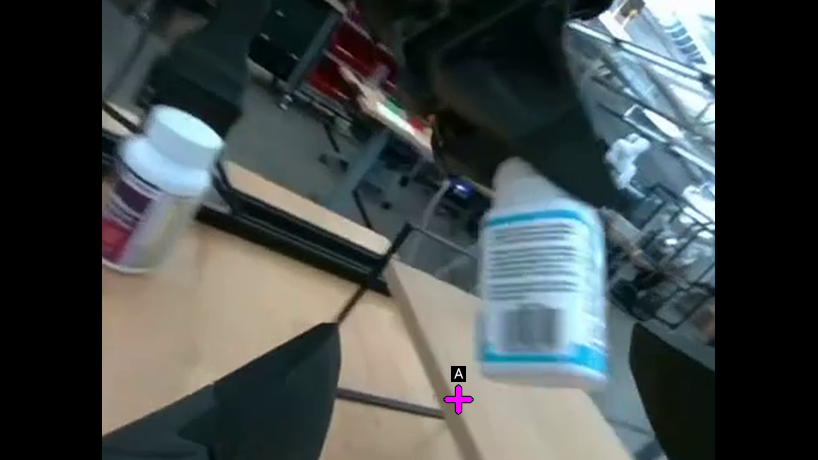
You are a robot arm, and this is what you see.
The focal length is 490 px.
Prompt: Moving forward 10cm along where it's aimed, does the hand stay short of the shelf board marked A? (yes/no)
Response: yes

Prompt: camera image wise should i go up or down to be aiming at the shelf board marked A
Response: down

